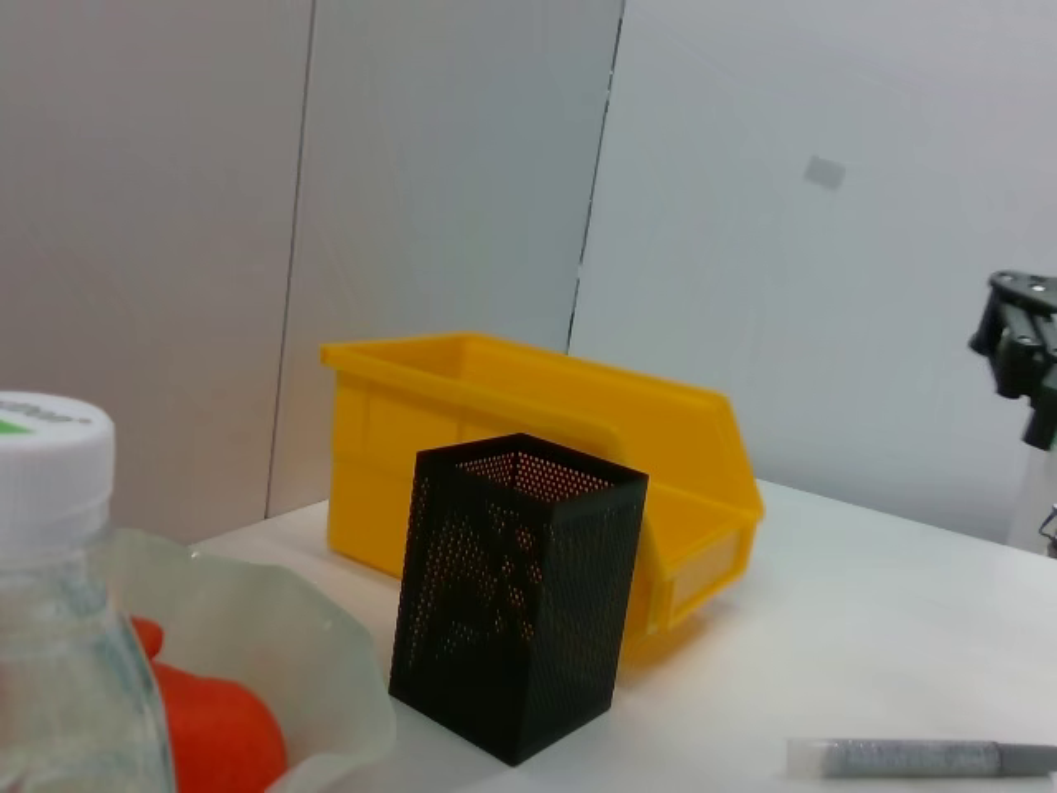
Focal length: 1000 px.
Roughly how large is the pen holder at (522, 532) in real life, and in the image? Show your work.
Actual size ≈ 13.5 cm
Edge pixels: (486, 750), (537, 440)
Size in the image = √((537 − 486)² + (750 − 440)²) = 314 px
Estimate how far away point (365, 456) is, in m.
0.539
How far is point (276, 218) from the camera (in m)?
0.557
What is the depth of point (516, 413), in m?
0.476
